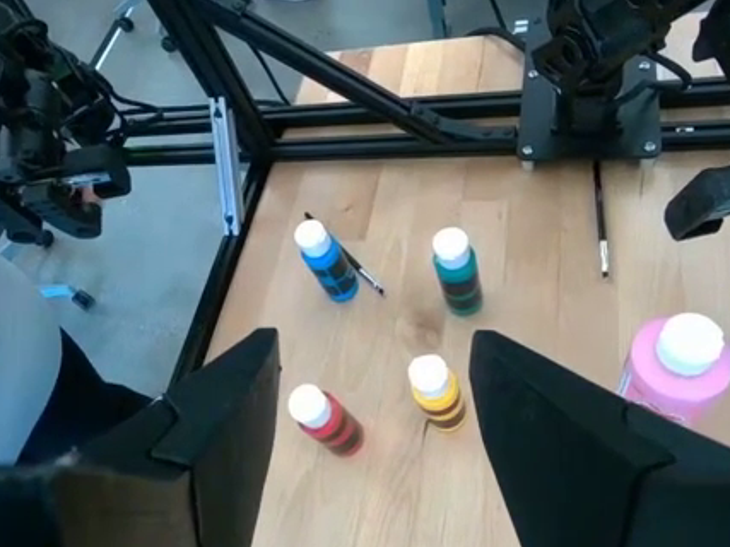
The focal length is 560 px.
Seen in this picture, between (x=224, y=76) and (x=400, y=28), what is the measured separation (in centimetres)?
161.6

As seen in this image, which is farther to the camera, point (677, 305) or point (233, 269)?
point (233, 269)

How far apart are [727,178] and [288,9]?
2312mm

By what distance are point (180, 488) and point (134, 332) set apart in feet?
5.73

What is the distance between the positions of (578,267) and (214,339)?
0.36 meters

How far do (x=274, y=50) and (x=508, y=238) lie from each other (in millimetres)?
287

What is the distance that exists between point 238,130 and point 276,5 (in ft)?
6.47

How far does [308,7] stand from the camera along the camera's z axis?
7.346 feet

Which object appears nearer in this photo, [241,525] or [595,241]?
[241,525]

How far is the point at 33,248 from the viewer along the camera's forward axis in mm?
1979

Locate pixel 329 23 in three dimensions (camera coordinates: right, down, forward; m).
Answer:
(-0.143, -0.985, 2.146)

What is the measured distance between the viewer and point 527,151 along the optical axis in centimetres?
55.1

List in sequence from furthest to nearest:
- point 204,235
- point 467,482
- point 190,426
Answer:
point 204,235
point 467,482
point 190,426

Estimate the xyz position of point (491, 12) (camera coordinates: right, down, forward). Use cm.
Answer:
(42.2, -87.5, 186.2)

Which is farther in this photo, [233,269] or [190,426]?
[233,269]

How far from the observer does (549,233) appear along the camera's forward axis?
529mm

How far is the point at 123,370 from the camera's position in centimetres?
159.5

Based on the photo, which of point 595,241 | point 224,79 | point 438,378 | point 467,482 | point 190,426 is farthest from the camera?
point 224,79

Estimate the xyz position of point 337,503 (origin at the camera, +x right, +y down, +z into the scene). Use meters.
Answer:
(-0.023, 0.187, 0.455)

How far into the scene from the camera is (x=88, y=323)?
5.651 ft

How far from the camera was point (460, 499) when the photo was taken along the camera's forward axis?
0.43 m

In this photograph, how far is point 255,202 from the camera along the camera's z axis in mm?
650

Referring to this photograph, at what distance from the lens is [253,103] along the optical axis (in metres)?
0.61
